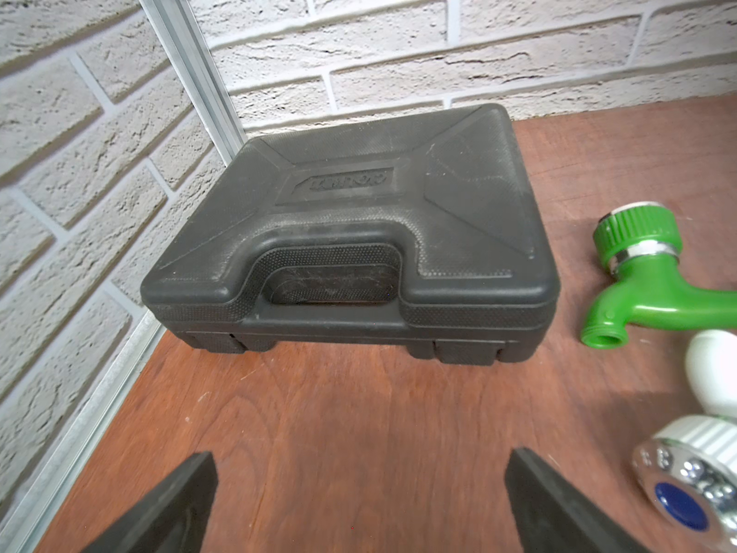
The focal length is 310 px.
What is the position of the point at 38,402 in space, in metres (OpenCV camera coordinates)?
(-0.252, 0.090, 0.230)

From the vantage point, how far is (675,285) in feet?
0.538

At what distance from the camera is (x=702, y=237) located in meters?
0.208

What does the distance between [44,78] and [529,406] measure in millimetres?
398

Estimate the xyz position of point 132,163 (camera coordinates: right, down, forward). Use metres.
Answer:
(-0.234, -0.104, 0.304)

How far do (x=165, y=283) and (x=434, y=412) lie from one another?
0.547 feet

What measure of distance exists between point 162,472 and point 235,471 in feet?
0.154

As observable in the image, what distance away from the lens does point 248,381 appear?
7.93 inches

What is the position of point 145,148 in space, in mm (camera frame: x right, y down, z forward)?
(-231, -124, 319)

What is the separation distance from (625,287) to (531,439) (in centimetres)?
9.5

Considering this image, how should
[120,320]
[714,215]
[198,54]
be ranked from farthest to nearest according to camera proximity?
[198,54] → [120,320] → [714,215]

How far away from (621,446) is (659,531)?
2.9cm

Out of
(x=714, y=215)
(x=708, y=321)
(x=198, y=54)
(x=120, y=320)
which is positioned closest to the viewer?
(x=708, y=321)

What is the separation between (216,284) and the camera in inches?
6.63

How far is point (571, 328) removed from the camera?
0.603 feet

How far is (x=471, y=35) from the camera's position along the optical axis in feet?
1.084

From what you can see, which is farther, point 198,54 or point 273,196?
point 198,54

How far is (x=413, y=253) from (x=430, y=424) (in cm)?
8.6

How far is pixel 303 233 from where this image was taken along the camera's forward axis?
7.10 inches

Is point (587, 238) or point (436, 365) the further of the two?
point (587, 238)

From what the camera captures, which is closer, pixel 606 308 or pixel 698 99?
pixel 606 308

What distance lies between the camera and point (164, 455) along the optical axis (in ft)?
0.595

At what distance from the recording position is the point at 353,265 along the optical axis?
18.5 centimetres
